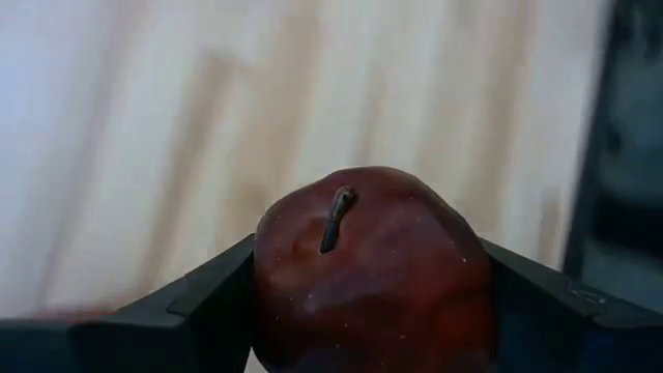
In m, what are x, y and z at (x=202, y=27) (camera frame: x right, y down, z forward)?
(-0.100, -0.123, 0.253)

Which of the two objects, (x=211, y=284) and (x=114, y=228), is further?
(x=114, y=228)

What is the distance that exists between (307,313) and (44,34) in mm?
299

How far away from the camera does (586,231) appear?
28.2 centimetres

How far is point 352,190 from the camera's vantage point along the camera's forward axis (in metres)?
0.083

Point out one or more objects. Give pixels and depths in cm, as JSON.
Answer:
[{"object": "dark red apple", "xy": [368, 269], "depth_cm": 7.4}, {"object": "stem", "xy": [334, 218], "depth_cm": 7.8}]

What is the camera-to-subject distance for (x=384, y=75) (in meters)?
0.267

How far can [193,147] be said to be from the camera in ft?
0.820

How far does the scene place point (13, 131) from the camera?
23.7 centimetres

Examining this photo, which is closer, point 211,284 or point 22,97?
point 211,284

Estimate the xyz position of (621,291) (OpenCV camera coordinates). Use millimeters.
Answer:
(244, 87, 283)

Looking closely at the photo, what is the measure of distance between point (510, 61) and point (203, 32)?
24.8 cm

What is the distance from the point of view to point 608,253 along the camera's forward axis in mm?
283

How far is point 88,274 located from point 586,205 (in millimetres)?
397

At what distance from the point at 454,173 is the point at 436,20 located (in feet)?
0.414

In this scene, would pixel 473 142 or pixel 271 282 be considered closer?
pixel 271 282

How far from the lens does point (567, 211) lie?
0.280m

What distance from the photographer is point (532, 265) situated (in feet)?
0.264
